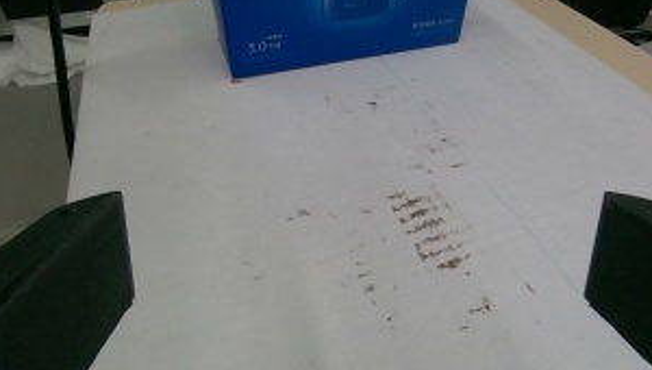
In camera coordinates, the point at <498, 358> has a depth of 25 centimeters.
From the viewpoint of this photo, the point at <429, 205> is 33 centimeters away.
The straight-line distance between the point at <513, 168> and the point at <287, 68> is 23 centimeters.
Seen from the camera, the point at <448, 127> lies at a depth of 40 centimeters.
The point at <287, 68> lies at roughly 47 centimeters from the camera.
